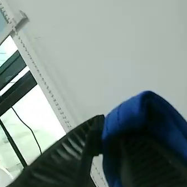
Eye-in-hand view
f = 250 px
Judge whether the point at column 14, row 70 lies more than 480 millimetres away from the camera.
yep

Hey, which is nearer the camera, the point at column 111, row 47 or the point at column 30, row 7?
the point at column 111, row 47

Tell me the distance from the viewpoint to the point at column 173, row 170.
92 millimetres

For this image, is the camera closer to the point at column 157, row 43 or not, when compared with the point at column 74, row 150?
nope

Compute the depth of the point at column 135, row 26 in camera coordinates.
506 millimetres

